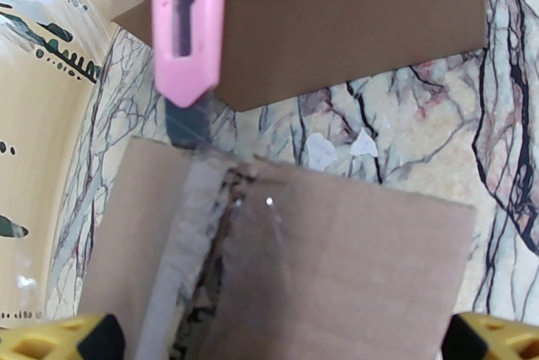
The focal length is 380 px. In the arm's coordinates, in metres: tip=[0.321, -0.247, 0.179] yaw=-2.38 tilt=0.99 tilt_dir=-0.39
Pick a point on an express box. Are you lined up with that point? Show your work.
Express box: pixel (316, 283)
Going straight down, the gripper lands at: (263, 327)
Gap right in the picture ~ 0.015 m
Gap up in the picture ~ 0.012 m
Picture right, in the arm's axes = (cos(yaw), sin(yaw)) = (cos(-2.38), sin(-2.38)) = (-0.724, -0.690)
Picture up, in the arm's axes = (-sin(yaw), cos(yaw)) = (0.690, -0.724)
Move = gap right * picture right + gap up * picture up = 0.015 * (-0.724, -0.690) + 0.012 * (0.690, -0.724) = (-0.003, -0.019) m
Goal = tip + move = (0.321, -0.247) + (-0.003, -0.019) = (0.318, -0.266) m
Length of the move = sqrt((-0.003)**2 + (-0.019)**2) = 0.019 m
Lined up (within 0.02 m)? 0.019 < 0.02, so yes
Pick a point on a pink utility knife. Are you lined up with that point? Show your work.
Pink utility knife: pixel (187, 10)
Going straight down, the gripper lands at: (263, 327)
Gap right in the picture ~ -0.016 m
Gap up in the picture ~ 0.097 m
Picture right, in the arm's axes = (cos(yaw), sin(yaw)) = (cos(-2.38), sin(-2.38)) = (-0.724, -0.690)
Picture up, in the arm's axes = (-sin(yaw), cos(yaw)) = (0.690, -0.724)
Move = gap right * picture right + gap up * picture up = -0.016 * (-0.724, -0.690) + 0.097 * (0.690, -0.724) = (0.079, -0.059) m
Goal = tip + move = (0.321, -0.247) + (0.079, -0.059) = (0.400, -0.306) m
Length of the move = sqrt(0.079**2 + (-0.059)**2) = 0.099 m
Lined up (within 0.02 m)? 0.099 >= 0.02, so no
